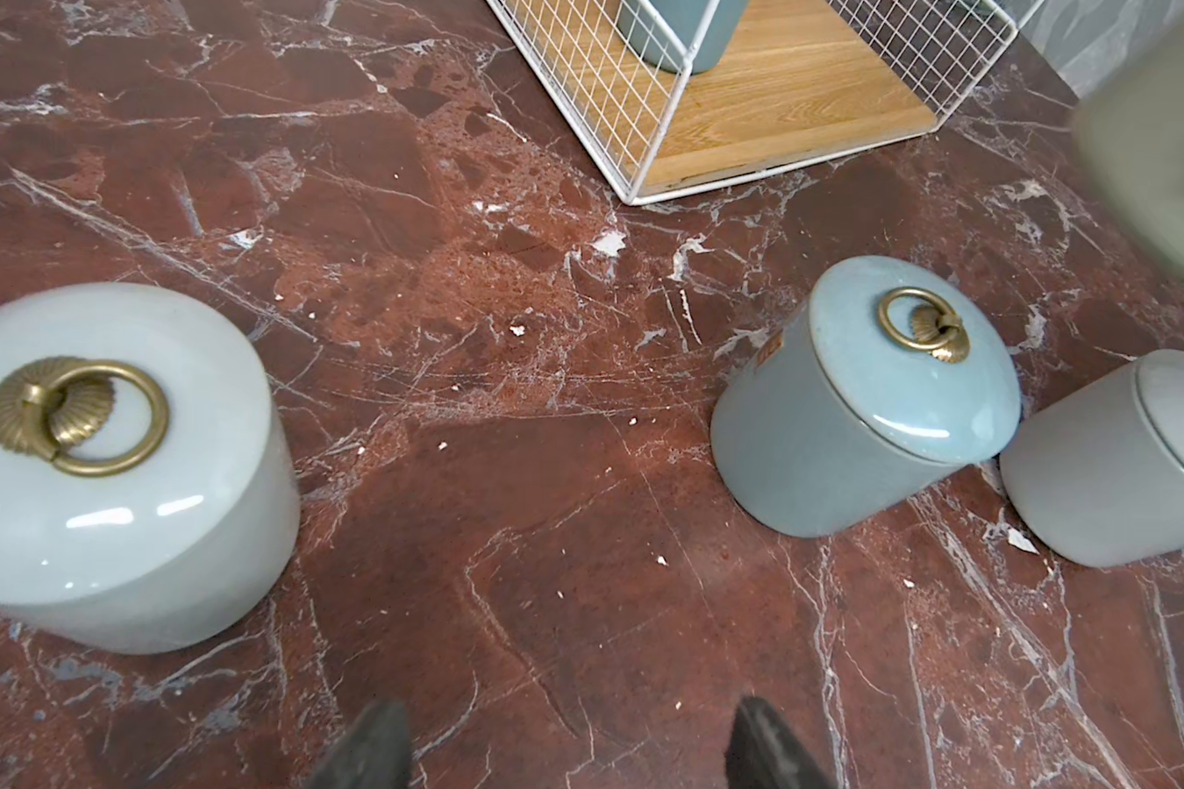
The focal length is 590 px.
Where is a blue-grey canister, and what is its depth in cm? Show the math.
Location: (873, 398)
Edges: (808, 299), (905, 497)
Apparent size = √((905 − 808)² + (497 − 299)²) = 220 px
Physical size ≈ 7.4 cm
Distance = focal length × physical size / apparent size = 590 × 7.4 / 220 = 19.8 cm
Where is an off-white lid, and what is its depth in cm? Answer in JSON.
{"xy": [3, 529], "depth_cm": 11.4}
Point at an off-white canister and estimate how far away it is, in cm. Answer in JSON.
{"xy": [1166, 456], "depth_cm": 23.8}
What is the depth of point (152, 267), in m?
0.239
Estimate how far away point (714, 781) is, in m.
0.205
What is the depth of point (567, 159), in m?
0.335
